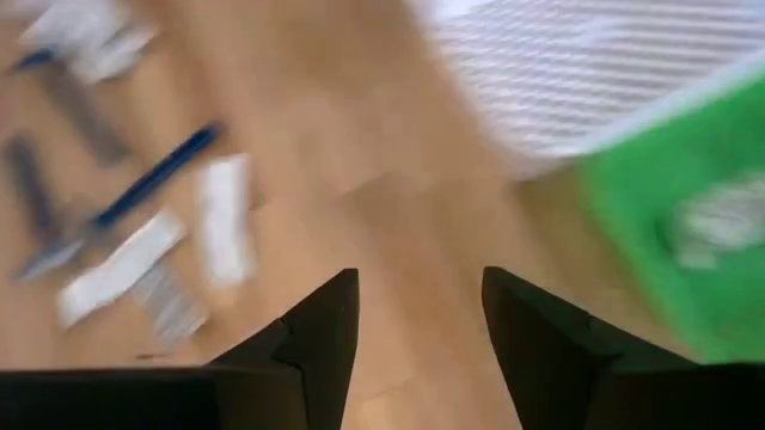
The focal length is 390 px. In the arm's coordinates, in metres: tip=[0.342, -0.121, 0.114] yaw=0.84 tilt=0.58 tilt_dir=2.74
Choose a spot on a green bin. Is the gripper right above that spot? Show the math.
Green bin: at (669, 227)
Spot straight below the gripper: (451, 285)
Gap right in the image ≈ 0.119 m
Gap up in the image ≈ 0.032 m
Image right, in the arm's axes = (cos(yaw), sin(yaw)) = (cos(0.84), sin(0.84)) = (0.667, 0.745)
Image up, in the arm's axes = (-sin(yaw), cos(yaw)) = (-0.745, 0.667)
Move = gap right × image right + gap up × image up = 0.119 × (0.667, 0.745) + 0.032 × (-0.745, 0.667) = (0.056, 0.110) m
Goal = tip + move = (0.342, -0.121) + (0.056, 0.110) = (0.398, -0.011) m
Distance to move = √(0.056² + 0.110²) = 0.123 m
Lined up (within 0.02 m)? 0.123 ≥ 0.02, so no
